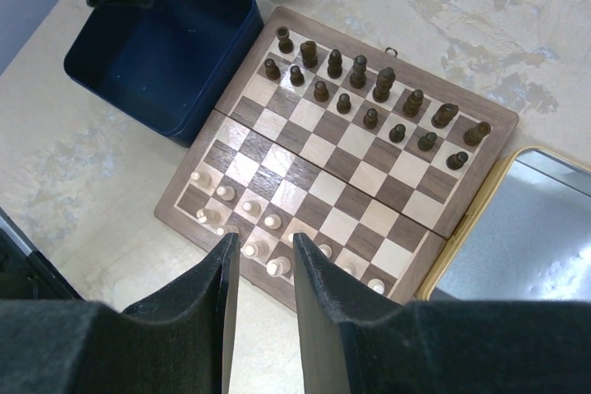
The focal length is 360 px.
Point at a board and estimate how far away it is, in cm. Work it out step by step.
Pixel: (404, 176)
Opposite edges: (253, 47), (484, 178)
Size in pixels = sqrt((484 - 253)^2 + (178 - 47)^2) = 266 px
Actual size ≈ 28.4 cm
Depth = focal length * actual size / size in pixels = 360 * 28.4 / 266 = 38.4 cm
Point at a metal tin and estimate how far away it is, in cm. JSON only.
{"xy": [527, 252], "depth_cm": 35.6}
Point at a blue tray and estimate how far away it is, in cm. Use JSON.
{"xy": [154, 57], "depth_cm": 46.0}
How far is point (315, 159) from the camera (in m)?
0.382
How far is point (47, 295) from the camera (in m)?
0.444
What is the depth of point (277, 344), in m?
0.396
